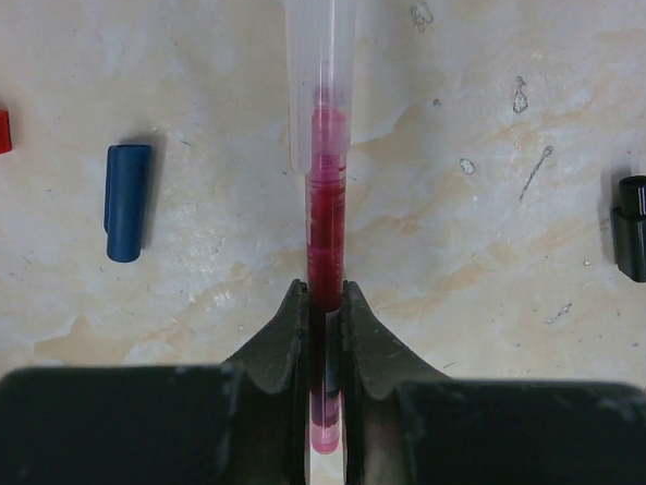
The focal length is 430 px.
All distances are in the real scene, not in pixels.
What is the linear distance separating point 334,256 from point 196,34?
79mm

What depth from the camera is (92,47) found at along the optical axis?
12.9 cm

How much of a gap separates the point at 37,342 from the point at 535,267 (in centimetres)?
19.9

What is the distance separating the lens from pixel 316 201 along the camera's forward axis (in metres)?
0.101

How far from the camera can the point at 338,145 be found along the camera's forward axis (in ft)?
0.313

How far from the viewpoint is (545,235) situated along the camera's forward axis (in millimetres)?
145

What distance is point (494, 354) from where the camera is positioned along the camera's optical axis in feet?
0.544

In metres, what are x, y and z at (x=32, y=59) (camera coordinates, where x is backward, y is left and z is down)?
(-0.131, 0.091, -0.057)

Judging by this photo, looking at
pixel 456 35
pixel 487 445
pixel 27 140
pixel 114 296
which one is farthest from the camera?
pixel 114 296

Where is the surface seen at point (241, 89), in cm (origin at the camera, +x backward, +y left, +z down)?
(-13.1, 2.5, -4.7)

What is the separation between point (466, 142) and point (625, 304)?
0.088 meters

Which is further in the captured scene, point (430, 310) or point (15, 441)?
point (430, 310)

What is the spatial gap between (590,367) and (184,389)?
0.180 m

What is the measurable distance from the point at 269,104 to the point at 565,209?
0.103 metres

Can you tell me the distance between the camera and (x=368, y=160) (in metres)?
0.138

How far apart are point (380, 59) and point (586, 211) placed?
85mm

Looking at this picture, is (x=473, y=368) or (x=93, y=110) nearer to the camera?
(x=93, y=110)

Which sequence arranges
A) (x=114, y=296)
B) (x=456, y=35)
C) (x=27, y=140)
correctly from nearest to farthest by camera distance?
(x=456, y=35) < (x=27, y=140) < (x=114, y=296)

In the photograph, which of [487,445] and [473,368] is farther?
[473,368]

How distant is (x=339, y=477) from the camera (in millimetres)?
199

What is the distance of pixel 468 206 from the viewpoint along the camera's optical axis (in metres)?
0.142

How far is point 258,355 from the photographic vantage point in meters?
0.085

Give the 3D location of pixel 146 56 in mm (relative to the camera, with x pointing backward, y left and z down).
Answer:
(-129, 54, -57)
